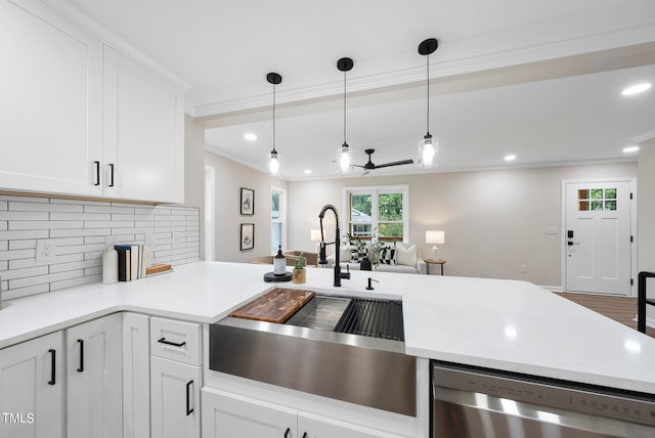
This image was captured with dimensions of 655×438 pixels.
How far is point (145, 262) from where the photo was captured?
1626 mm

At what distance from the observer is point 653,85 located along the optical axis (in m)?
1.99

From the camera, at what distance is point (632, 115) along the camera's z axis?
253cm

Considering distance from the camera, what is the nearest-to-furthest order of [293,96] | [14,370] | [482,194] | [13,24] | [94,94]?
[14,370] → [13,24] → [94,94] → [293,96] → [482,194]

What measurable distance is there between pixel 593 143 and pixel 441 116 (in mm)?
2753

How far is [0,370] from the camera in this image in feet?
2.59

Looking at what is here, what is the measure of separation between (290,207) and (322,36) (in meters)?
4.88

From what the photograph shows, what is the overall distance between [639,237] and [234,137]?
220 inches

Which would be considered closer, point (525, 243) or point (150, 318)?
point (150, 318)

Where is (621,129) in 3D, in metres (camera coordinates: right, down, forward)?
(3.60, -1.09, 2.92)

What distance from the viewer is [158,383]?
3.43 ft

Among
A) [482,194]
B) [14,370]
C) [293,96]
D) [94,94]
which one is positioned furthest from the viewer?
[482,194]

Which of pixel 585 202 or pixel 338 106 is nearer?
pixel 338 106

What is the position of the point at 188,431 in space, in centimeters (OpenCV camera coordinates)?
(-58, 89, 100)

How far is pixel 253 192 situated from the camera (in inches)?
181

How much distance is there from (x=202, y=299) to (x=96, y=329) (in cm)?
41

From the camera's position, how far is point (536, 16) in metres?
1.29

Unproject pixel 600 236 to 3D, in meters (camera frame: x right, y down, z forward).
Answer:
(4.98, 0.33, 4.36)

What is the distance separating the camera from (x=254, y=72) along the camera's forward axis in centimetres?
178

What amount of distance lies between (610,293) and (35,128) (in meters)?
7.36

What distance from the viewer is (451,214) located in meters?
5.09

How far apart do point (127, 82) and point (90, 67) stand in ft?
0.59
